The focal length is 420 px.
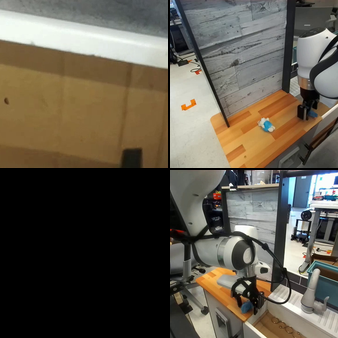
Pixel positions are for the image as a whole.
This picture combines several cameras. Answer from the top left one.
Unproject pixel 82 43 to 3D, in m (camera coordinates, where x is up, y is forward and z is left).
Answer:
(0.017, 0.189, 0.000)

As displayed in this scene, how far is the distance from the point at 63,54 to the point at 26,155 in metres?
0.077

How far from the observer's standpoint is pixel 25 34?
0.196 meters

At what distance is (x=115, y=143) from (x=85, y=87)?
0.041 meters

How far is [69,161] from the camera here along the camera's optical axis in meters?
0.288

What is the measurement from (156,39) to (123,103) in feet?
0.293

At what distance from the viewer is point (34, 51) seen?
0.270 m

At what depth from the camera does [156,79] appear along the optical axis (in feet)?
0.823

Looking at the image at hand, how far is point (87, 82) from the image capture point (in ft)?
0.875

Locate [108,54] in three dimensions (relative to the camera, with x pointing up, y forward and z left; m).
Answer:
(0.013, 0.186, -0.011)

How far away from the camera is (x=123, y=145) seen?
273 mm

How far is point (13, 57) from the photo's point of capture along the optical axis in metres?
0.275

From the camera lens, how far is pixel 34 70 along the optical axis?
0.901ft

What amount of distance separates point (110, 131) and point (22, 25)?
4.08 inches

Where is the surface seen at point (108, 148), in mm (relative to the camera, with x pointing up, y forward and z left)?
(-42, 277, -16)

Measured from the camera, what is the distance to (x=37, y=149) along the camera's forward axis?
0.959 ft
